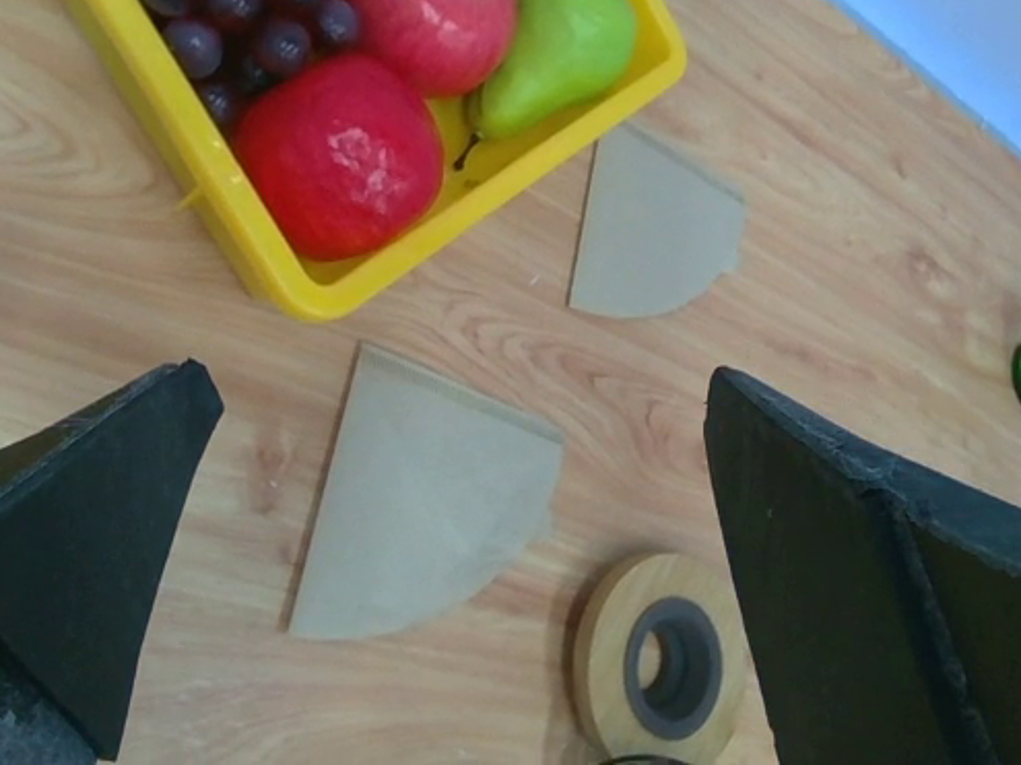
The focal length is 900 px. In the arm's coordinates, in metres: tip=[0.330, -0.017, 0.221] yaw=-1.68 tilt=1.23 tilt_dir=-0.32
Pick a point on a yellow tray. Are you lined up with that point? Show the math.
Yellow tray: at (314, 291)
Where the gripper would land if lowered vertically: (146, 460)
Offset right in the picture ≈ 0.035 m
Offset up in the picture ≈ 0.054 m
Picture right, in the arm's axes = (cos(yaw), sin(yaw)) = (cos(-1.68), sin(-1.68)) = (-0.109, -0.994)
Picture up, in the arm's axes = (-sin(yaw), cos(yaw)) = (0.994, -0.109)
Move = offset right × picture right + offset up × picture up = 0.035 × (-0.109, -0.994) + 0.054 × (0.994, -0.109) = (0.050, -0.041) m
New position = tip + move = (0.330, -0.017) + (0.050, -0.041) = (0.380, -0.058) m
Distance to move = √(0.050² + (-0.041)²) = 0.065 m
Lined up (within 0.02 m)? 0.065 ≥ 0.02, so no
